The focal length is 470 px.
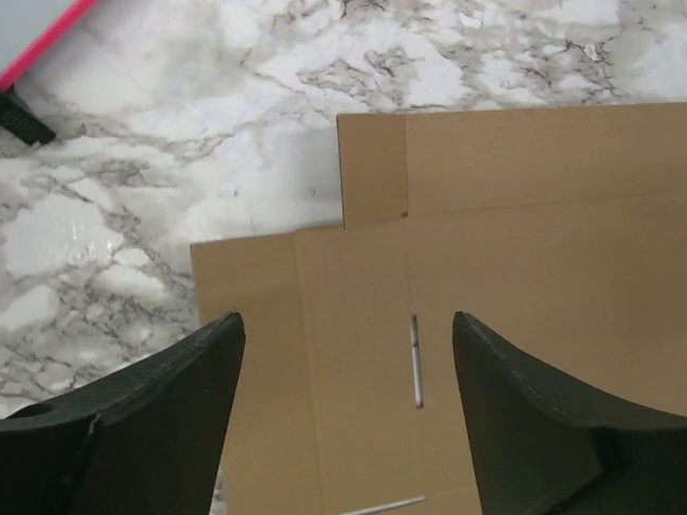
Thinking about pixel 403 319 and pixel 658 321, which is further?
pixel 658 321

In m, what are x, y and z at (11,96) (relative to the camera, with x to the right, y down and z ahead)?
(-0.166, -0.081, 0.241)

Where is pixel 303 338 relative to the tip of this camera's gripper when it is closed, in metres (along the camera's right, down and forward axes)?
(-0.025, 0.028, 0.129)

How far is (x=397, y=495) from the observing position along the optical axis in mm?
293

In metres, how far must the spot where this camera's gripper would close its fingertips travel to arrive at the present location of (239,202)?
0.14

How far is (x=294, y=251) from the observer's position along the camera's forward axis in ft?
0.90

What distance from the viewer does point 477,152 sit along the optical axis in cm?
28.7

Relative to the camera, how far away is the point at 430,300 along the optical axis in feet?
0.95

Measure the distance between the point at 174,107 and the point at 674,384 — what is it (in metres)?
0.38

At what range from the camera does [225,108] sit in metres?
0.26

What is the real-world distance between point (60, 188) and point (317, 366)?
0.559 ft

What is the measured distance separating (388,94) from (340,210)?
7.5cm

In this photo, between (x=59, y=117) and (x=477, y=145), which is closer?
(x=59, y=117)

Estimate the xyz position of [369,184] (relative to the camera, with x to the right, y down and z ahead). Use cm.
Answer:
(1.6, -4.3, 27.4)

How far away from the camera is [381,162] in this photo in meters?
0.27

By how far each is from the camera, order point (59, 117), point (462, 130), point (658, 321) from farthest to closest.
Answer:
point (658, 321) > point (462, 130) > point (59, 117)

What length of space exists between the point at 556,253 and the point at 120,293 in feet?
0.88

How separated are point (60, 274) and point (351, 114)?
0.590ft

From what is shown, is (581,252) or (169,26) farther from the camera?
(581,252)

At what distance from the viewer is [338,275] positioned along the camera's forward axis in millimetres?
278

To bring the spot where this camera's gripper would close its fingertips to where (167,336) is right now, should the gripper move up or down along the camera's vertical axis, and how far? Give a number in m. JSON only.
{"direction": "down", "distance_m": 0.024}

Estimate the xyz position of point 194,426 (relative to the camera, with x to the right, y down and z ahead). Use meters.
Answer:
(-0.034, 0.038, 0.107)

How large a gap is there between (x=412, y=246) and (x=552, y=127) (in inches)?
4.79

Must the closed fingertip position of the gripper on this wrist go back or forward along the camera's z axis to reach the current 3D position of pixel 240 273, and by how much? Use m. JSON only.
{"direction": "forward", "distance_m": 0.120}

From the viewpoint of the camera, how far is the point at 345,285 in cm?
27.9

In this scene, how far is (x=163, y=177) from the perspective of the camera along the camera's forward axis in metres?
0.26

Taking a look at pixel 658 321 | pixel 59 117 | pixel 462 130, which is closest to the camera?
pixel 59 117
